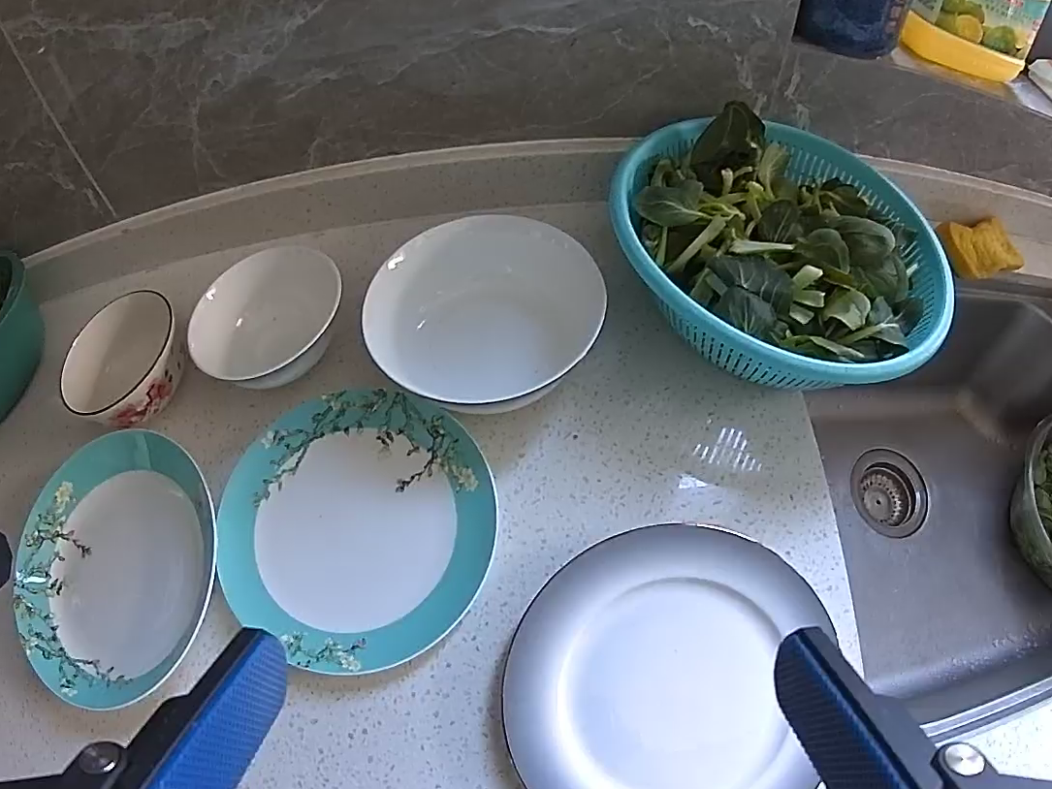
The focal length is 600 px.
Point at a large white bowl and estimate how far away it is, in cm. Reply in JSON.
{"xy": [486, 308], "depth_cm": 39.7}
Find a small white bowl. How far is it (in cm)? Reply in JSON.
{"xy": [260, 326], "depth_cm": 39.2}
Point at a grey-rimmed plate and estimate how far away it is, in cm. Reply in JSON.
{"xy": [648, 733], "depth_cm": 28.4}
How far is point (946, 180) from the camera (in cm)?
39.8
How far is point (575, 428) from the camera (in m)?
0.36
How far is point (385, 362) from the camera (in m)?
0.34
